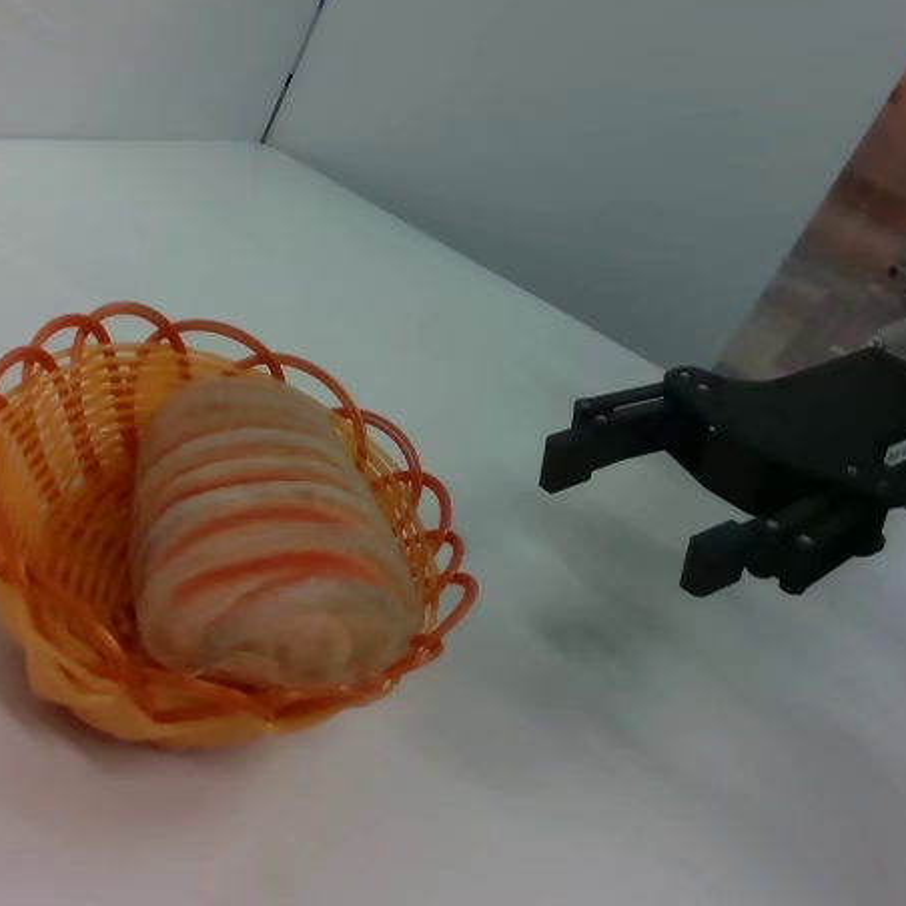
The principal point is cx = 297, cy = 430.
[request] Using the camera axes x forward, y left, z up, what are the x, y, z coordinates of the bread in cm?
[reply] 27.9, 0.5, -3.4
